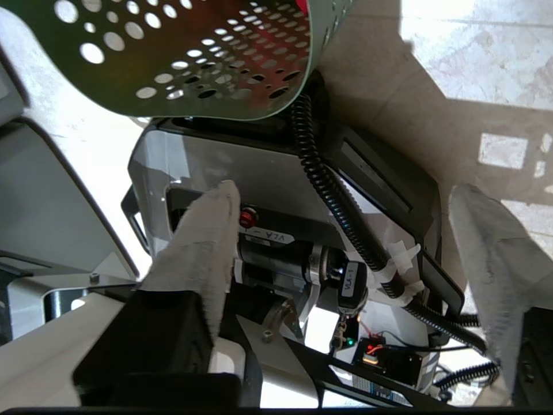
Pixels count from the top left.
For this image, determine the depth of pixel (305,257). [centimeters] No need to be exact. 61 cm.
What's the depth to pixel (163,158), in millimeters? 504 mm.
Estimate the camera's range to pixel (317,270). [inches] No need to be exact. 24 in.
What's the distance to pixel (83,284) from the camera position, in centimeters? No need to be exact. 45 cm.
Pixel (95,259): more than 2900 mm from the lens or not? No.
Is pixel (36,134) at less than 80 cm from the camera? No.
